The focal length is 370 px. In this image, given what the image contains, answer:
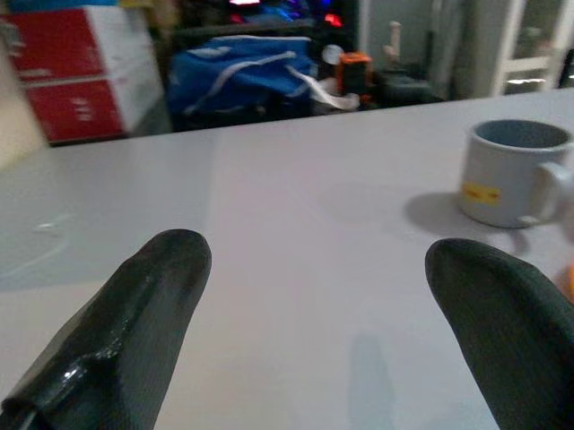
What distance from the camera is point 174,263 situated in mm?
80

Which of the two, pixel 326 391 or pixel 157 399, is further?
pixel 326 391

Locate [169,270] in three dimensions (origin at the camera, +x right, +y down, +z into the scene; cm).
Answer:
(-2.5, 1.2, 7.7)

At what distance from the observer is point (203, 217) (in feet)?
1.304

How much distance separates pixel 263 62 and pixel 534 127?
47.8 cm

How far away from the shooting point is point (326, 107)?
29.22 inches

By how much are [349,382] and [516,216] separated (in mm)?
215

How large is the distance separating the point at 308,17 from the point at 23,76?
31.44 inches

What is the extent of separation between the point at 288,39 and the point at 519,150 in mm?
590

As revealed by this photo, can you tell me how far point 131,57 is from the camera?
30.32 inches

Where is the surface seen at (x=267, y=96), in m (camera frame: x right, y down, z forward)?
(-0.043, -0.232, 0.733)

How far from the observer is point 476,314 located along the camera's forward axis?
0.265 ft

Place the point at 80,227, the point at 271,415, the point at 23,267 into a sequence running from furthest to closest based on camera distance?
the point at 80,227 > the point at 23,267 > the point at 271,415

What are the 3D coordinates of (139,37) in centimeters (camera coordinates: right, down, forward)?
(-34.2, -40.2, 84.3)

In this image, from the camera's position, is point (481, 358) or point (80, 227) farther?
point (80, 227)

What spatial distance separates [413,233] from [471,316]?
26.5 centimetres

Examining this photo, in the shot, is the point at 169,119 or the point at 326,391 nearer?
the point at 326,391

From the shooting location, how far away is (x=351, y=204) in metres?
0.393

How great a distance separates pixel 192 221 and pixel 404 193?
0.755 ft

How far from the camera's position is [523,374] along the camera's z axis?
0.221 feet

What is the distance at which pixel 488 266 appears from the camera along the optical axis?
0.251ft

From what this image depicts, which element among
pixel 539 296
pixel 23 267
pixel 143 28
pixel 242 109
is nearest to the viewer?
pixel 539 296

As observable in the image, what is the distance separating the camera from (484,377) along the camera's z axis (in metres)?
0.080
